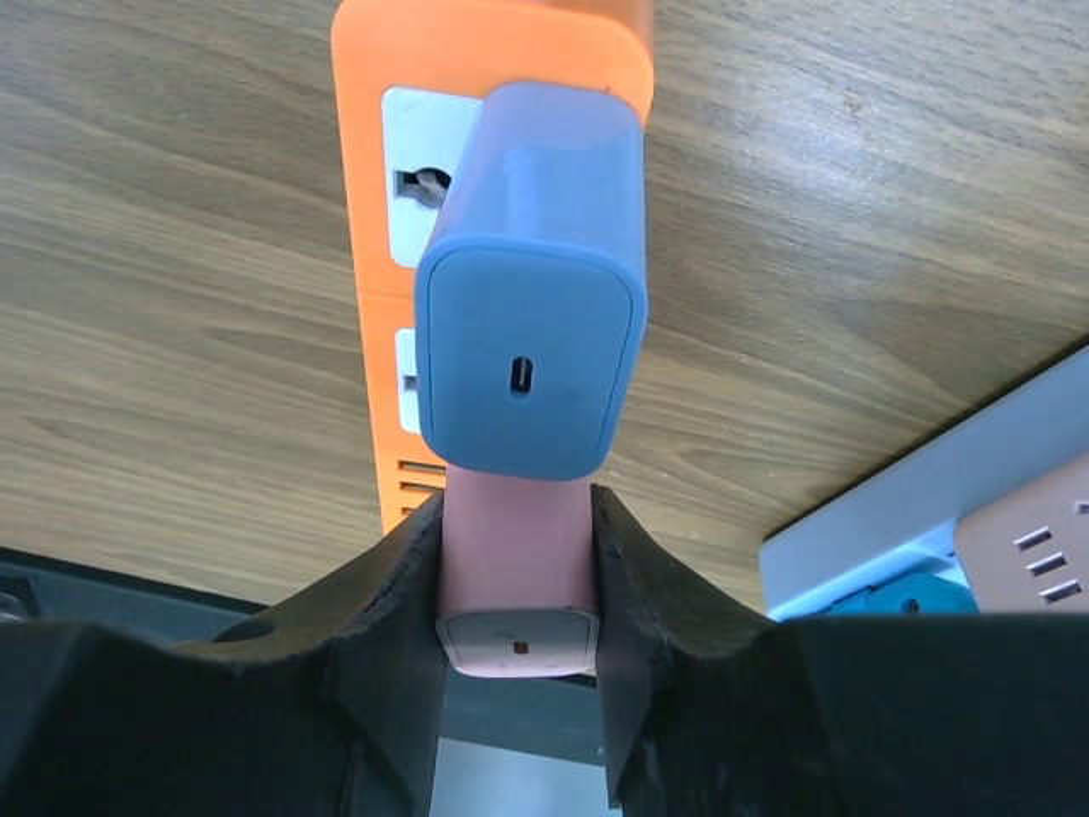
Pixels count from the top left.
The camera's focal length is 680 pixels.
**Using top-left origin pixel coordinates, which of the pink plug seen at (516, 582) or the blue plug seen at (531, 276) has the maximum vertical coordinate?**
The pink plug.

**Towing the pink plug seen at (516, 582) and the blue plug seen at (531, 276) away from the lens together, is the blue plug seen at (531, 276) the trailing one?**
Yes.

